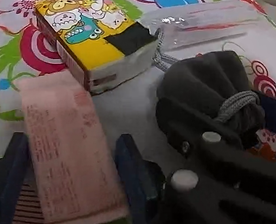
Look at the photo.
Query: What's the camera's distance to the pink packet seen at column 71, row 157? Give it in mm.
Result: About 117mm from the camera.
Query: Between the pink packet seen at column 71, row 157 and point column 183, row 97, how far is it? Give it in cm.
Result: That's roughly 6.0cm.
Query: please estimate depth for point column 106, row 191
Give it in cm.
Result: About 11.3cm.
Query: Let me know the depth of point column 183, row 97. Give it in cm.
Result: Estimated at 11.9cm.
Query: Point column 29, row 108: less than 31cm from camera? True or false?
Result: true
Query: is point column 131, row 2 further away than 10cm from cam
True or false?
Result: true
